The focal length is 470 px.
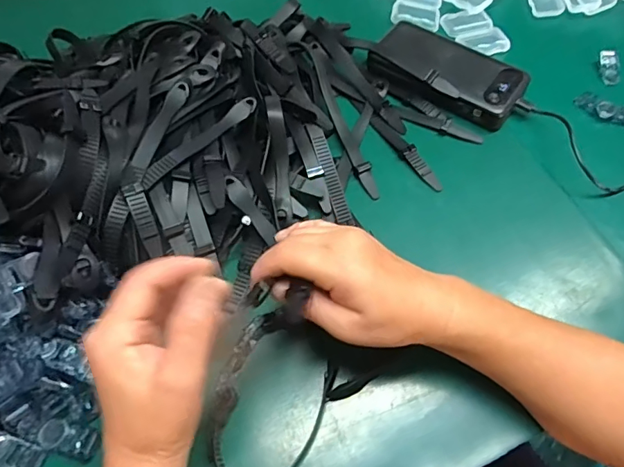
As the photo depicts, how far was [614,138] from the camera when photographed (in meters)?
0.46

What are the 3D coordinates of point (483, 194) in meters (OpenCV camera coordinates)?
(0.156, -0.035, 0.416)

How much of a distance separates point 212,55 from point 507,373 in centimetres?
37.3

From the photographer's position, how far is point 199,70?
1.452ft

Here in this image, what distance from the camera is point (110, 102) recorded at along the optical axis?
39.4 cm

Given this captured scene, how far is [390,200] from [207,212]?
159mm

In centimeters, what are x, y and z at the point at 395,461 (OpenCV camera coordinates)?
(5.6, 15.2, 31.6)

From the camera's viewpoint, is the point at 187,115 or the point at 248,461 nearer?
the point at 248,461

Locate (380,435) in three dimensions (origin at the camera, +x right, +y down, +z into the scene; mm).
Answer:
(47, 138, 324)

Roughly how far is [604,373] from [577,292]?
0.322 ft

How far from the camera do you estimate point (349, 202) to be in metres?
0.42

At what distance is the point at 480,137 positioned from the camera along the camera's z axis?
452 mm

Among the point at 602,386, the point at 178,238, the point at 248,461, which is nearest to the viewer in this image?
the point at 602,386

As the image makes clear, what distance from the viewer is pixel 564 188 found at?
1.363 ft

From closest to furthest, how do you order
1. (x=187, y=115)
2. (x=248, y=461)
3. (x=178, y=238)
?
1. (x=248, y=461)
2. (x=178, y=238)
3. (x=187, y=115)

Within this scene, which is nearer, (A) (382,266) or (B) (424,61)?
(A) (382,266)

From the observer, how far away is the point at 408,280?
11.65 inches

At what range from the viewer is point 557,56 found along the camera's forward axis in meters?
0.51

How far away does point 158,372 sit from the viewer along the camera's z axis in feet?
0.81

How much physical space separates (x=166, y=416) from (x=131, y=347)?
3.9 cm

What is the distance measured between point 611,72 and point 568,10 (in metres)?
0.11
